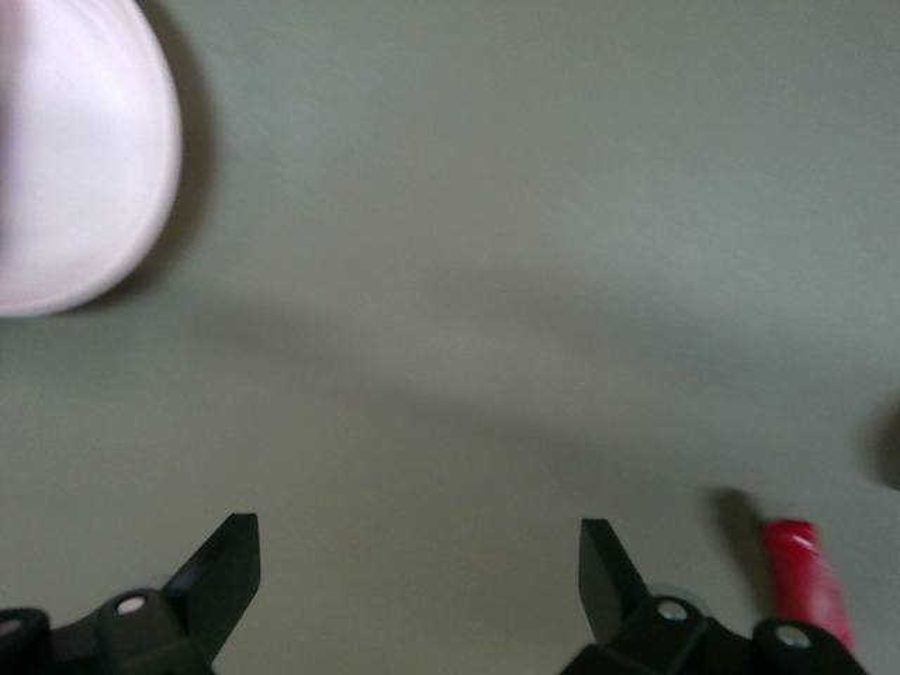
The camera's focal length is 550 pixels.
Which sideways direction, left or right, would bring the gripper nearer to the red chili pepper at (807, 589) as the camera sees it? right
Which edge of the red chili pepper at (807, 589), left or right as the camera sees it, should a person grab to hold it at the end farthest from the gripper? right
